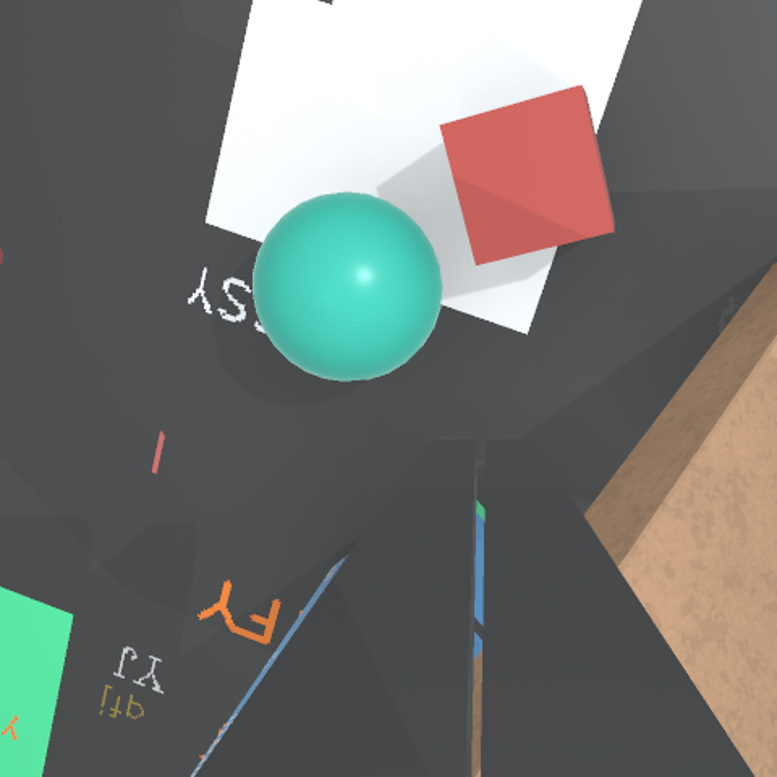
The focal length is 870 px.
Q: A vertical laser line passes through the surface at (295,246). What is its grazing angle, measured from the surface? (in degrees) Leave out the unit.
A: 53
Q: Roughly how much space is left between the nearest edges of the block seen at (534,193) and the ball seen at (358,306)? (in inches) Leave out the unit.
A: 0.4
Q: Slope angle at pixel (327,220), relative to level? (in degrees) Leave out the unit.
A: 50
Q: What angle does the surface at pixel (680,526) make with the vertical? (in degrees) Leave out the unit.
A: 36
